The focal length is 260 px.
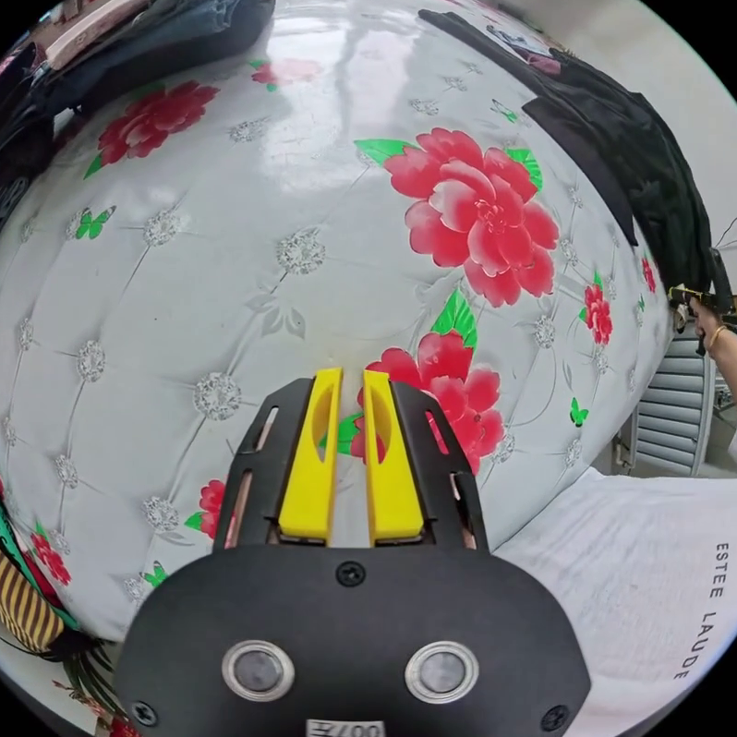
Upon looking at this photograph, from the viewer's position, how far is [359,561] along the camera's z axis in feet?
0.157

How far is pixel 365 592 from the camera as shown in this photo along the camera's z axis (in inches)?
1.65

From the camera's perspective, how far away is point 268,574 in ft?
0.140

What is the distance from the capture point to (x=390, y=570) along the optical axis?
0.151 ft

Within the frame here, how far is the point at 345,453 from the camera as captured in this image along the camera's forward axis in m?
0.156

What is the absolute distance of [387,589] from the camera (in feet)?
0.140

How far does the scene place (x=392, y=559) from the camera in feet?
0.159

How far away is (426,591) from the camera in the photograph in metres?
0.042

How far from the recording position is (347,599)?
0.040m
